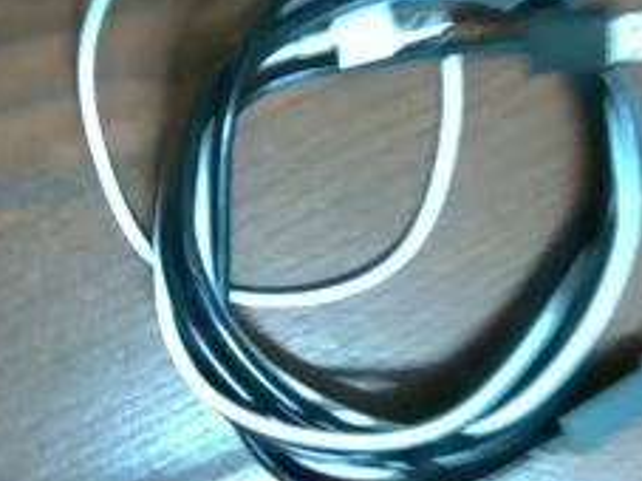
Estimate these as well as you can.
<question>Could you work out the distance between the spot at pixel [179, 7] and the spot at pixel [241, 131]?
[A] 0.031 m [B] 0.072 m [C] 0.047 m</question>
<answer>A</answer>
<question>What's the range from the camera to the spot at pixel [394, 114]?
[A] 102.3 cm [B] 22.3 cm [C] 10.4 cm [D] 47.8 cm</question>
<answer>B</answer>
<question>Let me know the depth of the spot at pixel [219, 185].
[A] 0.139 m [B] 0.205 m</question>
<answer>B</answer>
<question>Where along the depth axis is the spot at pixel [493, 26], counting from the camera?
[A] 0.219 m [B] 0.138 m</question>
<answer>A</answer>
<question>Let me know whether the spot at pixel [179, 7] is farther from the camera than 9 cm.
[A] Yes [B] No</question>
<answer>A</answer>
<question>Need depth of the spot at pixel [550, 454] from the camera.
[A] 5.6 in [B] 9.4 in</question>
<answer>B</answer>
